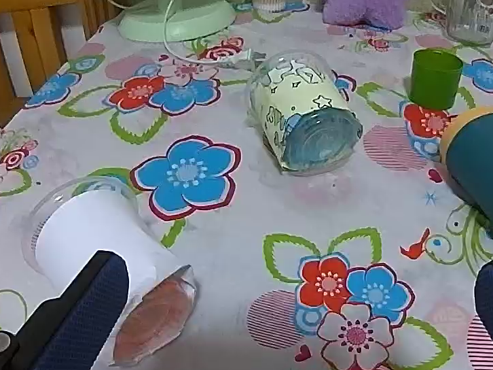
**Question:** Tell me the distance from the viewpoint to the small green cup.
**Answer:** approximately 386 mm

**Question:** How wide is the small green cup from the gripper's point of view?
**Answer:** approximately 50 mm

